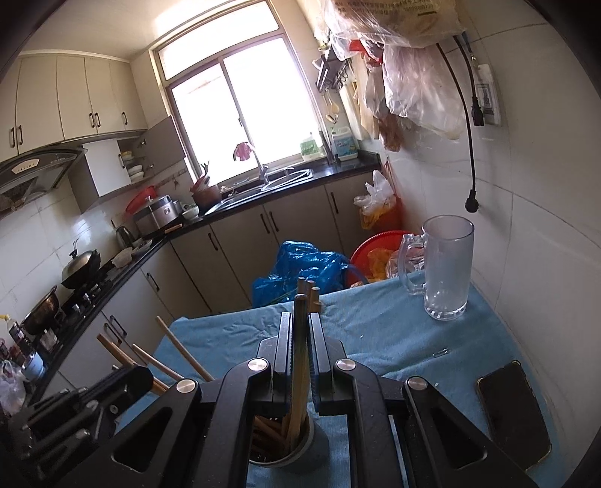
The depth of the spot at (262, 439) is 7 in.
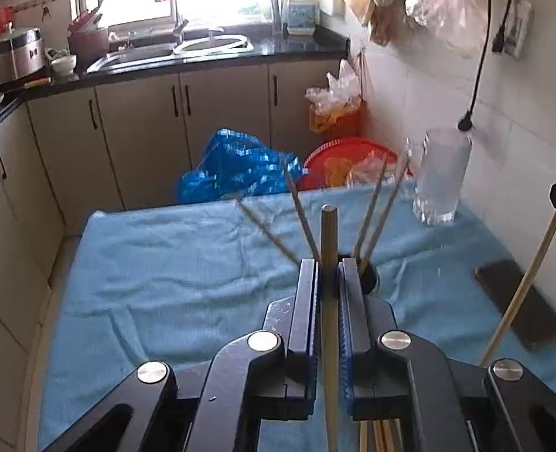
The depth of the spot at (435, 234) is 22 in.
